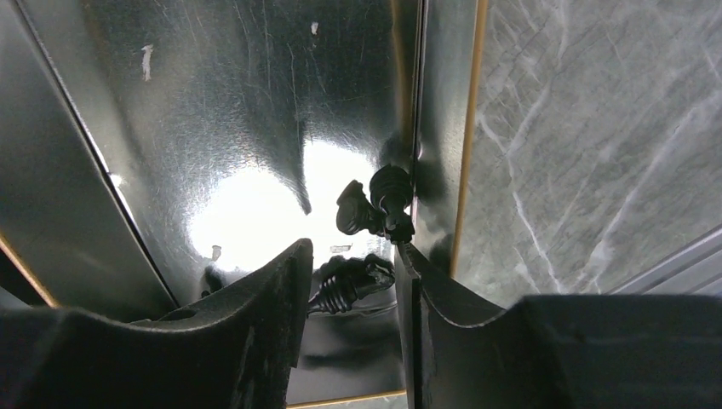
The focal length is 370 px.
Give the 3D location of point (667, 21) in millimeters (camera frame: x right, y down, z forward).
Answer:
(105, -63, 128)

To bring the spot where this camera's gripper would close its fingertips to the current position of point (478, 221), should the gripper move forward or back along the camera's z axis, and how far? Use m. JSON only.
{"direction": "forward", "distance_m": 0.024}

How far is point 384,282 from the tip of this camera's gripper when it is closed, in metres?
0.033

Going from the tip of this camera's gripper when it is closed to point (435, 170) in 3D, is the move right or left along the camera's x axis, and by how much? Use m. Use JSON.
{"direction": "right", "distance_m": 0.029}

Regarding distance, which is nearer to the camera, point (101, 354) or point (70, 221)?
point (101, 354)

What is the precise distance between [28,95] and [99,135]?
0.81 inches

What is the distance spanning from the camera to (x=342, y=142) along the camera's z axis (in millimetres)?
139

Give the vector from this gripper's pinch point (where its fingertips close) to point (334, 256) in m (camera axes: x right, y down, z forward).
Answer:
(-0.010, 0.006, 0.022)

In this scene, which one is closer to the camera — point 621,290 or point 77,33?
point 77,33

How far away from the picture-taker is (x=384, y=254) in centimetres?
17.6

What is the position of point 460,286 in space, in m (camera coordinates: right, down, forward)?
(0.024, 0.022, 0.095)

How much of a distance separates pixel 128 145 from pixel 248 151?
0.040 metres

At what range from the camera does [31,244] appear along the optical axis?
3.89 inches

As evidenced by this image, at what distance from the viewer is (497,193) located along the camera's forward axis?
16.5cm

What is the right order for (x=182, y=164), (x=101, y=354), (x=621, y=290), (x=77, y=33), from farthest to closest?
(x=621, y=290)
(x=182, y=164)
(x=77, y=33)
(x=101, y=354)

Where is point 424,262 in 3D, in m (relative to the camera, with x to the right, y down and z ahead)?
(0.018, 0.019, 0.115)

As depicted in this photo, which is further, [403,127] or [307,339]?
[307,339]

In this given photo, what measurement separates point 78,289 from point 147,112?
0.061m

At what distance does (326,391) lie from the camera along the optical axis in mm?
163

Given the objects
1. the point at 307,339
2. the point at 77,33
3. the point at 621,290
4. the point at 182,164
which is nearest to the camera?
the point at 77,33

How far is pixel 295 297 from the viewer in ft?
0.357

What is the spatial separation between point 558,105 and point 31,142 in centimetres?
17.6

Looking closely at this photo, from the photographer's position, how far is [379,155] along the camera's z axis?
14.4 centimetres

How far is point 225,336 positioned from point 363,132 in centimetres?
9.6

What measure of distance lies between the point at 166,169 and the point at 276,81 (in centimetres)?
5.4

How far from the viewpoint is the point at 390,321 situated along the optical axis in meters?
0.193

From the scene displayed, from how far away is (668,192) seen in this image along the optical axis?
0.177 m
